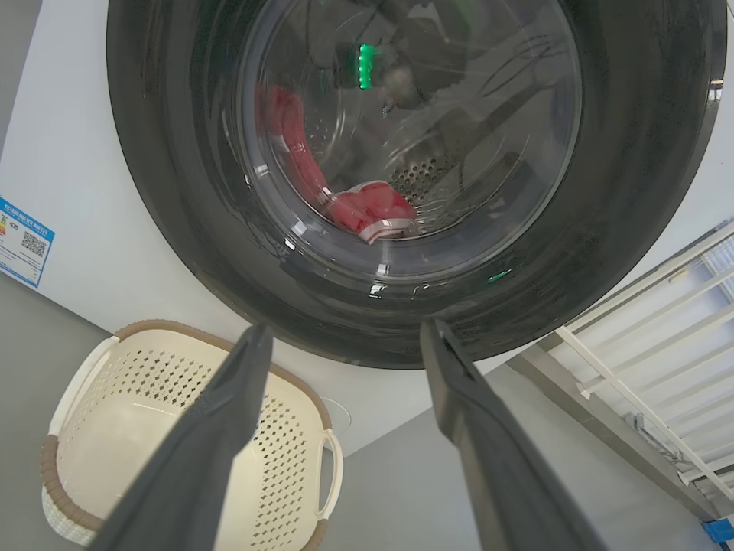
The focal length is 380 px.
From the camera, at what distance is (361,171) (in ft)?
1.347

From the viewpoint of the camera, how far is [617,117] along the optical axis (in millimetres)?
269

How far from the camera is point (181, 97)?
27.4 centimetres

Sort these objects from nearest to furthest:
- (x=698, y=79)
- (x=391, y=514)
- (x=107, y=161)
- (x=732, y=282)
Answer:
(x=698, y=79), (x=107, y=161), (x=391, y=514), (x=732, y=282)

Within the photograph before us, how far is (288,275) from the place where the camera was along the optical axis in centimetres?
35.6

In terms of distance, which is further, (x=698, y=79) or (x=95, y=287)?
(x=95, y=287)

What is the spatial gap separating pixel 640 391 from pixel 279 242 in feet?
5.536

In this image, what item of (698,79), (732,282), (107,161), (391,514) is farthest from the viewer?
(732,282)

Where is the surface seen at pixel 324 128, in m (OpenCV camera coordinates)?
(-0.044, -0.152, 0.384)

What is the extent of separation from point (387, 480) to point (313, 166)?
542 mm

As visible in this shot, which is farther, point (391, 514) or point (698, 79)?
point (391, 514)

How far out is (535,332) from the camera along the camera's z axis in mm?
368

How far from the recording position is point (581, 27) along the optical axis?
0.247 m

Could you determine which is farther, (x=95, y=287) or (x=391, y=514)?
(x=391, y=514)

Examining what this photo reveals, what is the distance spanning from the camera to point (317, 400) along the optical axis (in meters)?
0.481

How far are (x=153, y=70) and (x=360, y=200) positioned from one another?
0.756ft

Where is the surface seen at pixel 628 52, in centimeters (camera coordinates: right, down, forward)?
(17.4, -14.8, 24.1)

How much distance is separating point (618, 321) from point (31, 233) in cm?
159.6

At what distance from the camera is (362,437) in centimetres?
55.4

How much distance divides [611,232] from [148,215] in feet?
1.379

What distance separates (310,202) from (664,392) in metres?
1.696

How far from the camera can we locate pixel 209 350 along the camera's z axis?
1.432 ft

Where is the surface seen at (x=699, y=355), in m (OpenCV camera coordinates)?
(1.211, 0.292, 1.354)
